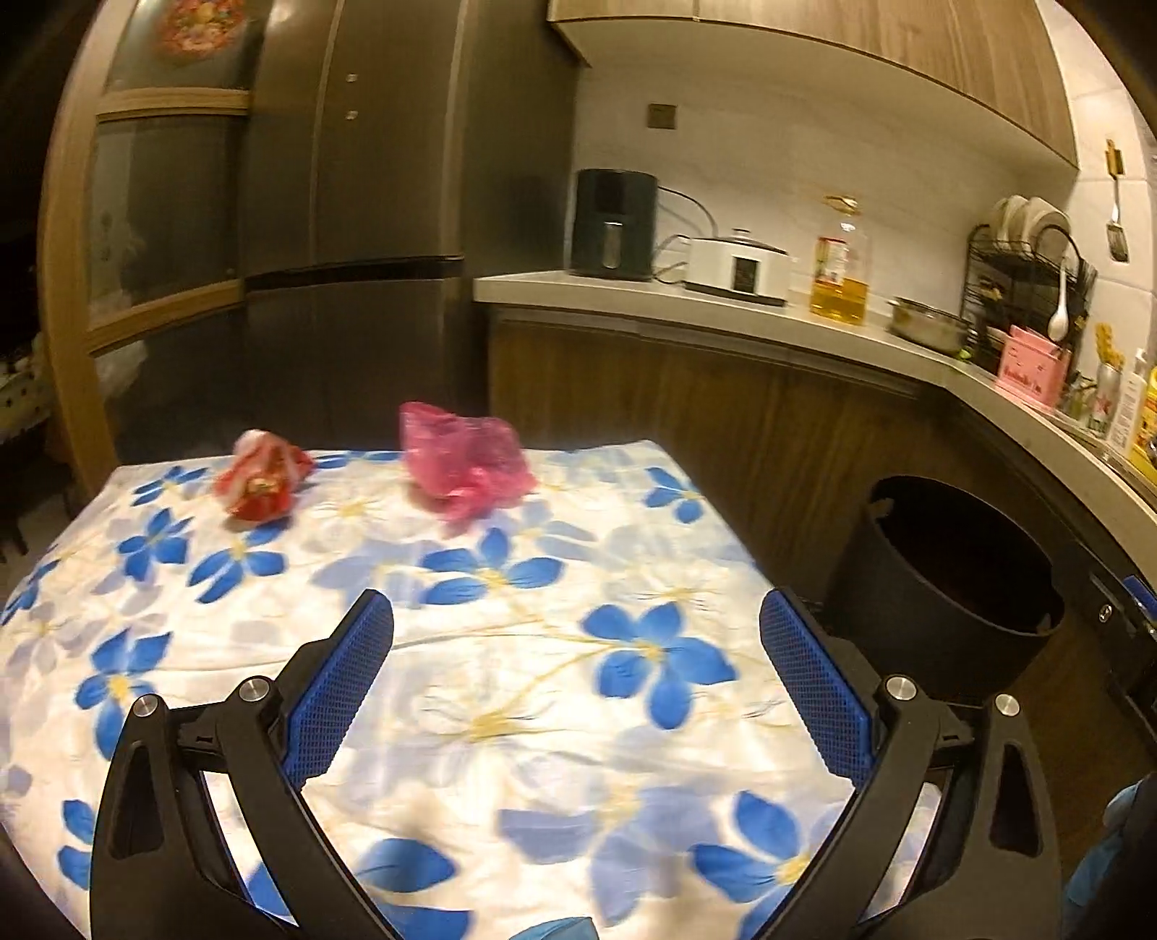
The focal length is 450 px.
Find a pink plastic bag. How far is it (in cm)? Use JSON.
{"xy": [468, 461], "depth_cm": 36.3}
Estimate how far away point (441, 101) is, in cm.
57.9
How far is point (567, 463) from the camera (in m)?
0.512
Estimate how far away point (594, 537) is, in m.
0.384
